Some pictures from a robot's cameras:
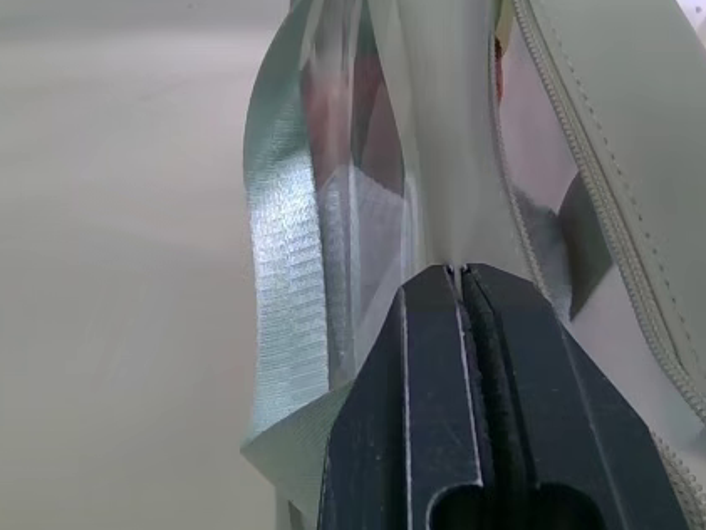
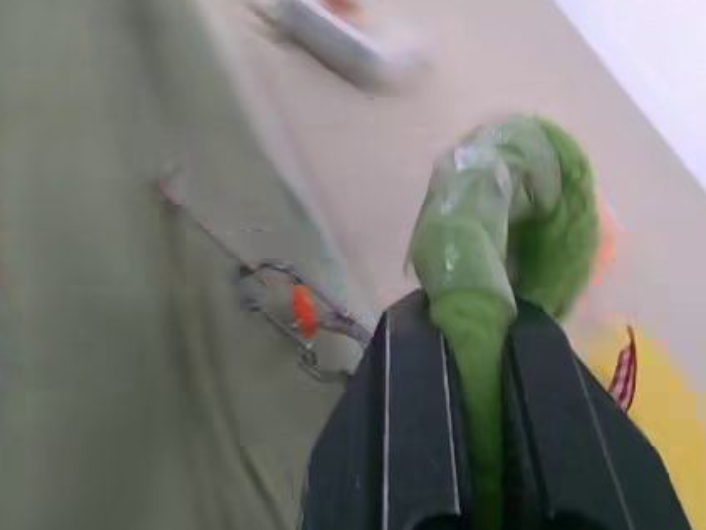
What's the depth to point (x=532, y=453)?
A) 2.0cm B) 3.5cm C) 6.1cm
C)
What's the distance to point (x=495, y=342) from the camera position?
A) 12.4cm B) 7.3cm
B)
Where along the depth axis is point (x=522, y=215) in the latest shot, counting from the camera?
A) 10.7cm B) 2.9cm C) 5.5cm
A)
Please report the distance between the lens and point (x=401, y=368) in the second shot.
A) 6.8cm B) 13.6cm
A)
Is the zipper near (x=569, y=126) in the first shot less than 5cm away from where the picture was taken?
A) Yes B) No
B)
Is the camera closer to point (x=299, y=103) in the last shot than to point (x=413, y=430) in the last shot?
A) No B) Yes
A)
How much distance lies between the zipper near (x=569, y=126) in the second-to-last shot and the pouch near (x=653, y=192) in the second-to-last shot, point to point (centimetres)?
1.7cm.
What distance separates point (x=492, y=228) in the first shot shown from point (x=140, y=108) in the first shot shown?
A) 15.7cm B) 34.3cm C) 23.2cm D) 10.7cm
C)
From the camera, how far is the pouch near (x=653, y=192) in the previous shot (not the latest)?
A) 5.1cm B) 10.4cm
B)
